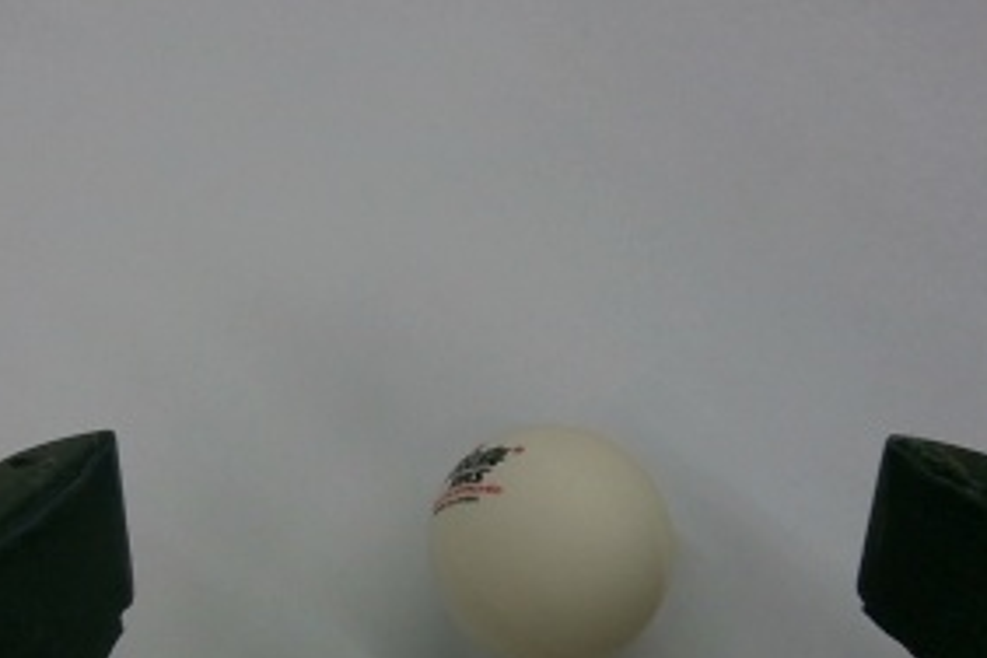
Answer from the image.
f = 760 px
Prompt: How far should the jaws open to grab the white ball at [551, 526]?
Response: Approximately 3.7 centimetres.

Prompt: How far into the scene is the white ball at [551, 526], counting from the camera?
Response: The depth is 11.2 centimetres.

